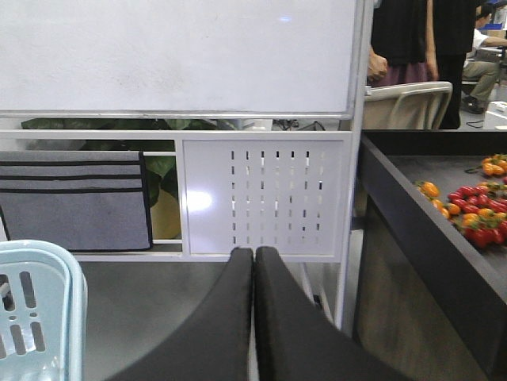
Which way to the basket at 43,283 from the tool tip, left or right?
Left.
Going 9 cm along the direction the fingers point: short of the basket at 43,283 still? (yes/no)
Yes.
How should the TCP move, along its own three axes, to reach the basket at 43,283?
17.4 cm left / 13.2 cm down / 18.1 cm forward.
